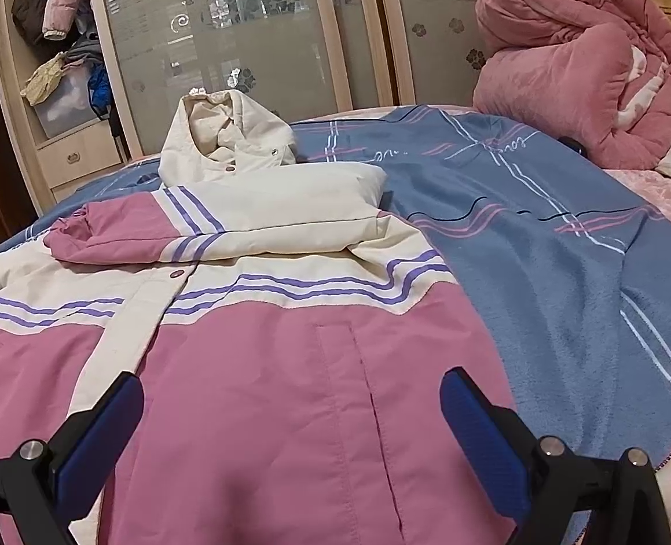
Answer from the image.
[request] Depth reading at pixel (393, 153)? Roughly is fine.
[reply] 25 in
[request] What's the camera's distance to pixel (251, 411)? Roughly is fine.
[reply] 7 in
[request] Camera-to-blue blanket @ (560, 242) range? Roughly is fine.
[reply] 11 in
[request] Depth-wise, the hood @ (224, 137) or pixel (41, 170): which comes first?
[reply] the hood @ (224, 137)
